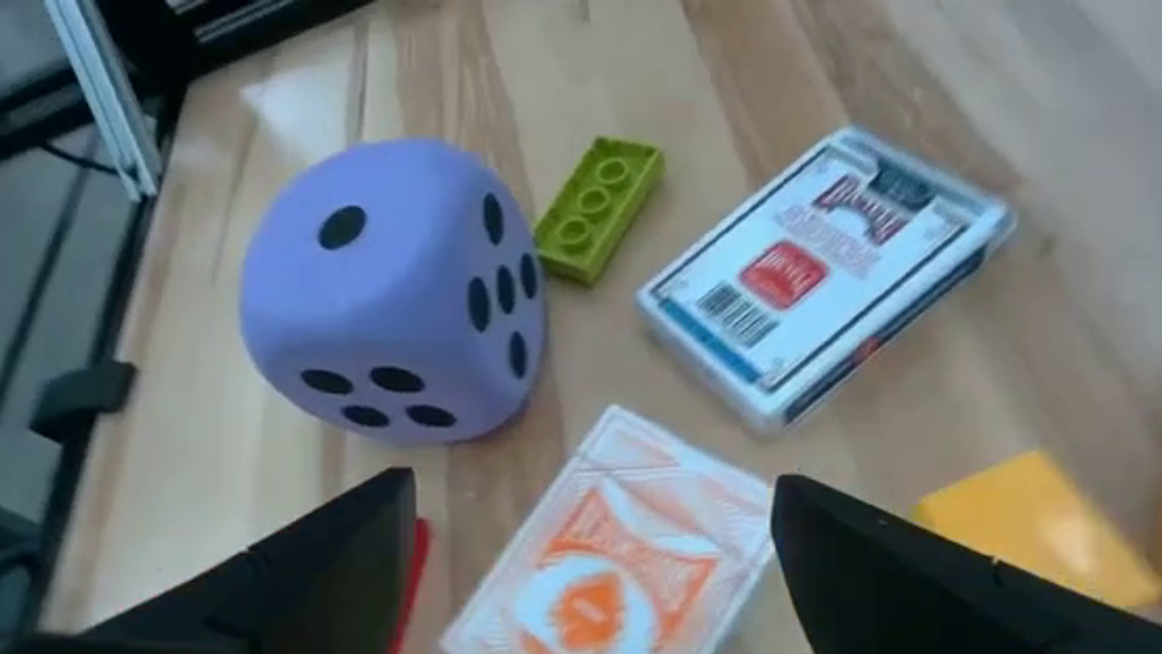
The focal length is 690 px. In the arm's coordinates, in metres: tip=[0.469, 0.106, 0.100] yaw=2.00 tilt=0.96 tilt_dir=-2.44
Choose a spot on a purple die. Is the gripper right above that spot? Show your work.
Purple die: at (396, 291)
Spot straight below the gripper: (696, 620)
Offset right in the picture ≈ -0.064 m
Offset up in the picture ≈ 0.081 m
Picture right, in the arm's axes = (cos(yaw), sin(yaw)) = (cos(2.00), sin(2.00)) = (-0.416, 0.909)
Picture up, in the arm's axes = (-sin(yaw), cos(yaw)) = (-0.909, -0.416)
Move = offset right × picture right + offset up × picture up = -0.064 × (-0.416, 0.909) + 0.081 × (-0.909, -0.416) = (-0.047, -0.092) m
New position = tip + move = (0.469, 0.106) + (-0.047, -0.092) = (0.422, 0.014) m
Distance to move = √((-0.047)² + (-0.092)²) = 0.103 m
Lined up (within 0.02 m)? 0.103 ≥ 0.02, so no
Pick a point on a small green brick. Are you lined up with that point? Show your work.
Small green brick: at (597, 207)
Spot straight below the gripper: (696, 620)
Offset right in the picture ≈ -0.021 m
Offset up in the picture ≈ 0.164 m
Picture right, in the arm's axes = (cos(yaw), sin(yaw)) = (cos(2.00), sin(2.00)) = (-0.416, 0.909)
Picture up, in the arm's axes = (-sin(yaw), cos(yaw)) = (-0.909, -0.416)
Move = offset right × picture right + offset up × picture up = -0.021 × (-0.416, 0.909) + 0.164 × (-0.909, -0.416) = (-0.140, -0.087) m
New position = tip + move = (0.469, 0.106) + (-0.140, -0.087) = (0.329, 0.019) m
Distance to move = √((-0.140)² + (-0.087)²) = 0.165 m
Lined up (within 0.02 m)? 0.165 ≥ 0.02, so no
